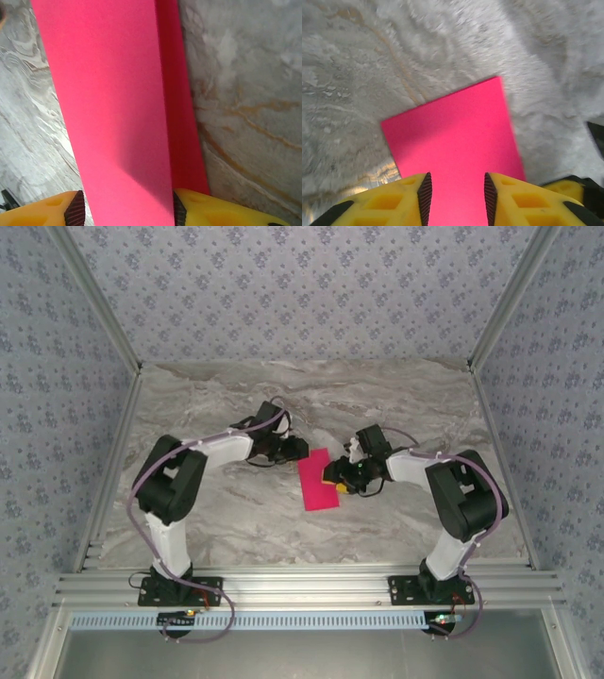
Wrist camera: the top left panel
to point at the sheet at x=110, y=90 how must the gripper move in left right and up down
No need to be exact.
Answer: left by 0.01 m, then up by 0.04 m
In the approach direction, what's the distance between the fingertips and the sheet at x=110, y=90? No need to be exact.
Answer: 0.03 m
